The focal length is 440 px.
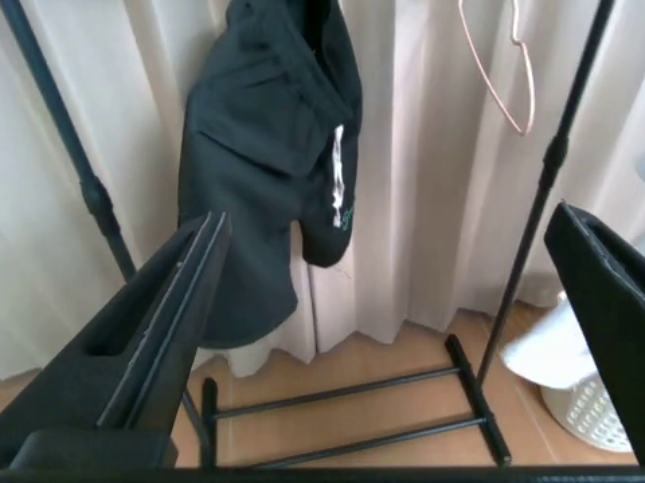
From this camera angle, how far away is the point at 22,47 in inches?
19.87

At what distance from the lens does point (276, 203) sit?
0.583 meters

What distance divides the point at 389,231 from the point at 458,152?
245 millimetres

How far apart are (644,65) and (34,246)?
1.348 meters

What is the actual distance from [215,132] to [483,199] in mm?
900

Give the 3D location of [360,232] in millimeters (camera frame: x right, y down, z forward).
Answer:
(97, -23, 1106)

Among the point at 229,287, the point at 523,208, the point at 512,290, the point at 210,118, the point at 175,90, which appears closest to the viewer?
the point at 210,118

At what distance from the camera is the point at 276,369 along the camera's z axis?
1339mm

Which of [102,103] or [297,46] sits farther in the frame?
[102,103]

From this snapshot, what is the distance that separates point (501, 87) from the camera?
2.851 feet

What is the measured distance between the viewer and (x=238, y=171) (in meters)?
0.476

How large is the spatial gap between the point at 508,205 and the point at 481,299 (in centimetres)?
37.5

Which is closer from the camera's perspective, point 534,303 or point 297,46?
point 297,46

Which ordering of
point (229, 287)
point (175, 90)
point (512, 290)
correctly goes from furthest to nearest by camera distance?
1. point (512, 290)
2. point (175, 90)
3. point (229, 287)

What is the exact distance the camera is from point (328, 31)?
653 millimetres

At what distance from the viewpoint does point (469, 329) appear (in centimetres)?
141.7

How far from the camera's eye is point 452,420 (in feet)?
3.913

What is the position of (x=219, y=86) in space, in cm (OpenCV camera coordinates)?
(-9.7, -14.8, 42.4)

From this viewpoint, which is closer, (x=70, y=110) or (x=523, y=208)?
(x=70, y=110)

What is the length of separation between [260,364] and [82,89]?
854 mm

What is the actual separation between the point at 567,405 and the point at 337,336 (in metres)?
0.652

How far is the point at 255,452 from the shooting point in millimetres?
1158

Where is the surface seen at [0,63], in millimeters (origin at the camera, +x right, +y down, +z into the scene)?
(-511, -284, 734)
